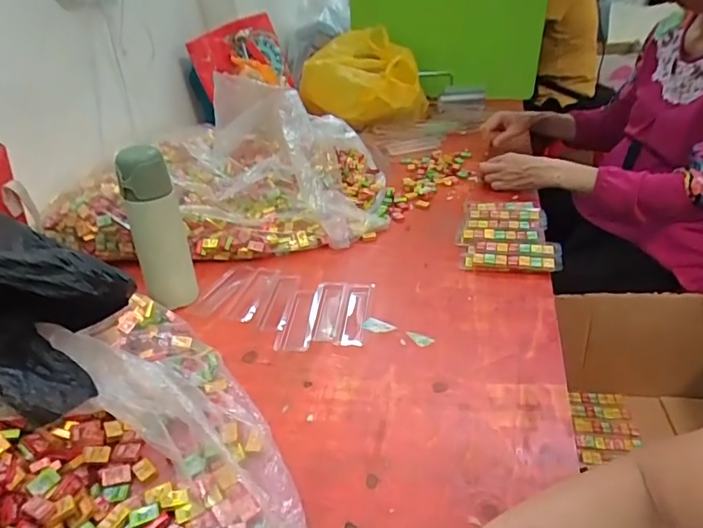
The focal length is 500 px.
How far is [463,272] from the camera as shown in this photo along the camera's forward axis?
2.527 feet

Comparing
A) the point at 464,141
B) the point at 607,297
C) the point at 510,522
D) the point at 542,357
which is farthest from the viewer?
the point at 464,141

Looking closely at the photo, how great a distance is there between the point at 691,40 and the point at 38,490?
1.280 metres

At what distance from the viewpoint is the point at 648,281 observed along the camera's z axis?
97.7 cm

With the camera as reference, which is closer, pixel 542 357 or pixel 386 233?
pixel 542 357

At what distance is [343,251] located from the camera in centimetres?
85.7

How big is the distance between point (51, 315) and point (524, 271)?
62.4 centimetres

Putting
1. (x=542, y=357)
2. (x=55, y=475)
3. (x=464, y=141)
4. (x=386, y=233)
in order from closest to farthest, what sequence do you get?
(x=55, y=475), (x=542, y=357), (x=386, y=233), (x=464, y=141)

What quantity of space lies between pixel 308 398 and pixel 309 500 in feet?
0.428

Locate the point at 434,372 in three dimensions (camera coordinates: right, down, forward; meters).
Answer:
(0.099, 0.129, 0.591)

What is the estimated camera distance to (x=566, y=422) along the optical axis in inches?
20.60

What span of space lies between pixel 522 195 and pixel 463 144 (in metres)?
0.375

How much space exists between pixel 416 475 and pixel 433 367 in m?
0.146

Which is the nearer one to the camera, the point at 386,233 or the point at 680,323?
the point at 386,233

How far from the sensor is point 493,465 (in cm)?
48.7

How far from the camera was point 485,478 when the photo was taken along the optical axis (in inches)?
18.69

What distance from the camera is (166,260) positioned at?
2.352 feet

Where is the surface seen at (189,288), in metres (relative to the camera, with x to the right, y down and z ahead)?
(-0.245, 0.037, 0.748)

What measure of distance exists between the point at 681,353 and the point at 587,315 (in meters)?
0.213

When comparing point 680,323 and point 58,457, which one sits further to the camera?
point 680,323

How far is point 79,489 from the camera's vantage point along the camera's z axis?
1.539 feet

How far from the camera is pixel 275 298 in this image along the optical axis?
746 mm

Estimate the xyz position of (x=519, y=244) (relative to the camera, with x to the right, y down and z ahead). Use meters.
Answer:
(0.271, -0.031, 0.797)
